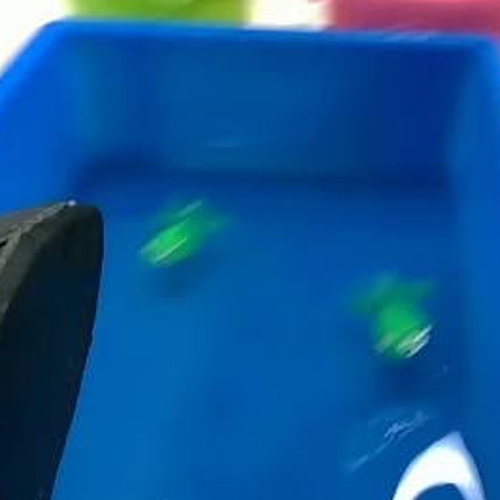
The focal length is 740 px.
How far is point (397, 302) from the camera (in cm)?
26.4
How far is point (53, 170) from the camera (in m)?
0.305
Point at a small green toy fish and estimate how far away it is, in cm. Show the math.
Position in the image: (402, 329)
Edges: (372, 316), (430, 319)
Span in pixels = √((430 - 372)² + (319 - 316)²) = 58 px
Real span ≈ 2.0 cm
Depth = focal length · real span / span in pixels = 740 · 2.0 / 58 = 25.5 cm
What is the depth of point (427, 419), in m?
0.232
